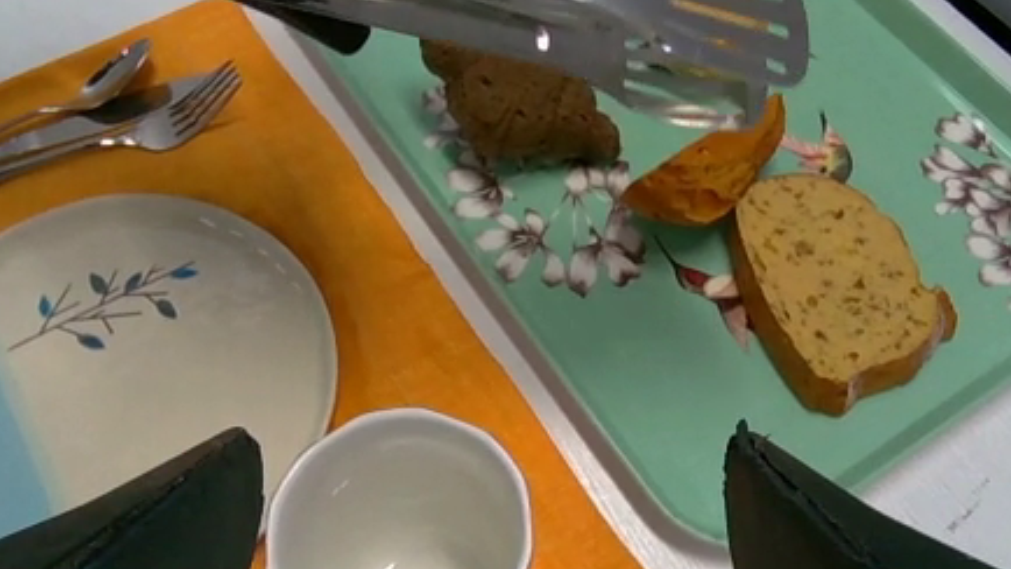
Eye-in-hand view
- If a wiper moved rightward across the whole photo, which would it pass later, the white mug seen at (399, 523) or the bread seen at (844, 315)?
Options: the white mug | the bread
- the bread
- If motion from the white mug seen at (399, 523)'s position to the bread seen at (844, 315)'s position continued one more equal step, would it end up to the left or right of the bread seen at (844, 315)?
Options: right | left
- right
